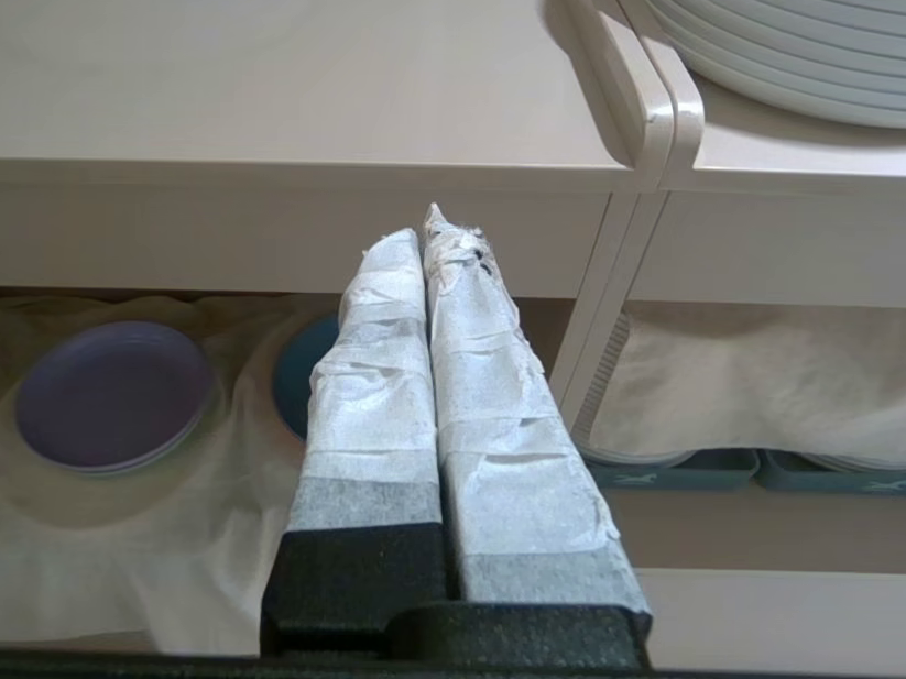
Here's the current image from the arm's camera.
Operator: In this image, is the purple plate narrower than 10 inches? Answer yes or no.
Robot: Yes
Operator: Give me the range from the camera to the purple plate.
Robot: 29 inches
